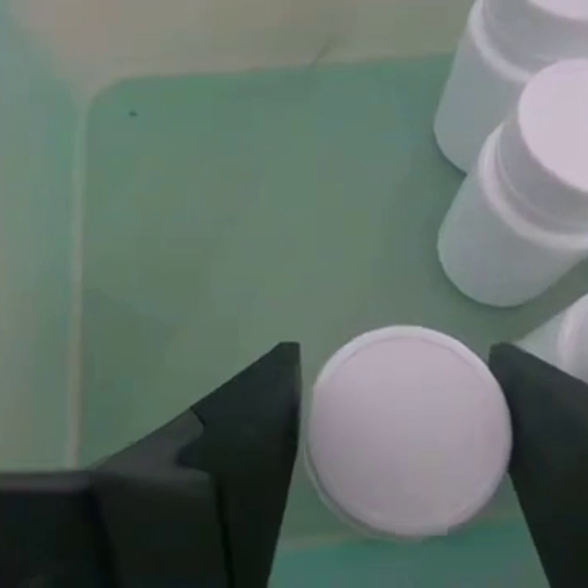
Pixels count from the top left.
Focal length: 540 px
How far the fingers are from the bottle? 0.019m
